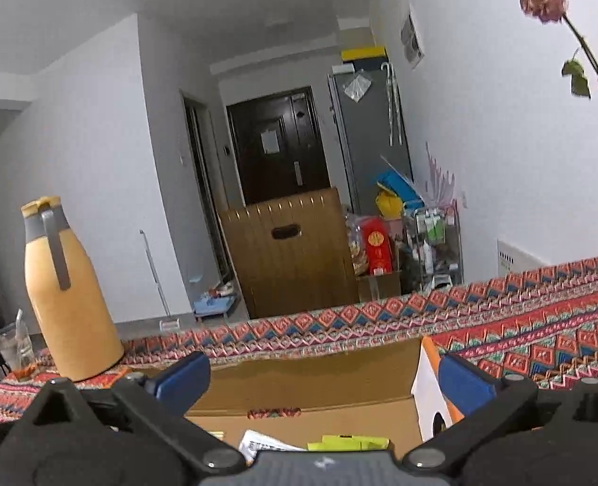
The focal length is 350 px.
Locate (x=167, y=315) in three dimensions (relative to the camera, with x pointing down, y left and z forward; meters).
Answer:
(0.602, 1.142, 2.824)

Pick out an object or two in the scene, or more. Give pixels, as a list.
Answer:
- bright yellow-green wrapper (348, 442)

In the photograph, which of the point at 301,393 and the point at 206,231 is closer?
the point at 301,393

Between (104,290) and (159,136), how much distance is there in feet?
4.72

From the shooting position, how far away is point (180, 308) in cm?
279.9

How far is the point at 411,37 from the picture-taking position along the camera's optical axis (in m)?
1.85

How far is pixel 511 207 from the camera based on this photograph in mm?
1157

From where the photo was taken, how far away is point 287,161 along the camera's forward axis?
467.5 centimetres

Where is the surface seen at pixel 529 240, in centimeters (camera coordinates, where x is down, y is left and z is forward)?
(-2.5, -80.6, 104.3)

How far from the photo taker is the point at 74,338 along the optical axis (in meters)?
0.48

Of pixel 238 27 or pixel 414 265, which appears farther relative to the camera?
pixel 238 27

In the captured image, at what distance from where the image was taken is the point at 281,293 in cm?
110.0

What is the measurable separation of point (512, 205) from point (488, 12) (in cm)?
73.9

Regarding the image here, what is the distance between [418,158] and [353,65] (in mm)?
1023

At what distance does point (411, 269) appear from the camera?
196.2 cm

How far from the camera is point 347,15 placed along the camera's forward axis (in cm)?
311.4

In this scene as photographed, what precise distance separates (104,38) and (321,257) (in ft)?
9.43

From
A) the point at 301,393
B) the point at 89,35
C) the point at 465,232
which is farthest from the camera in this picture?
the point at 89,35
